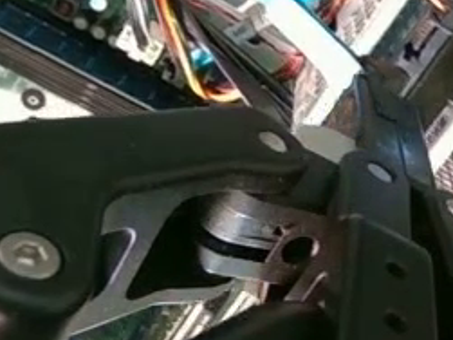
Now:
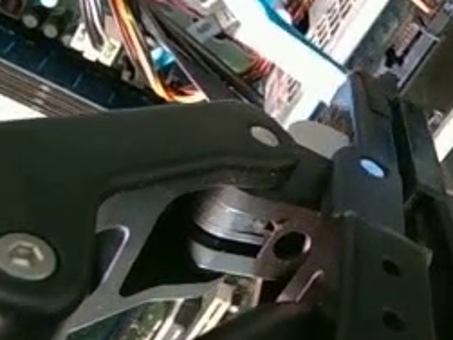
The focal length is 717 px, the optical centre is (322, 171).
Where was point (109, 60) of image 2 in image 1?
[151, 60]
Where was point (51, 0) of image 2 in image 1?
[100, 5]
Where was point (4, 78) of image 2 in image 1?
[54, 76]
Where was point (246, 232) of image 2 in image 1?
moved
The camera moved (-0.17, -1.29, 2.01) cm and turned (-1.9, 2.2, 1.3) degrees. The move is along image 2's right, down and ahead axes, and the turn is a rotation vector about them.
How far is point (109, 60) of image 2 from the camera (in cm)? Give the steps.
Match in image 1: (151, 60)
Lens distortion: small
With the camera's turn undone = (151, 60) rotated by (1.9, -2.2, -1.3) degrees = (118, 39)
Parallax in y = 39 - 60 = -21 px
Pixels from centre = 39 - 171 = -132 px
Depth = (focal length · move down - pixels from centre · move ahead) / parallax = (717 · (-1.29) - (-132) · 2.01) / (-21) = (-924.93 - (-265.32)) / (-21) = -659.61 / (-21) = 31.4 cm
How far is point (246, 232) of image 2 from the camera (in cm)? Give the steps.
Match in image 1: it moved, so can't triangulate
Depth by eye ≈ 11.3 cm
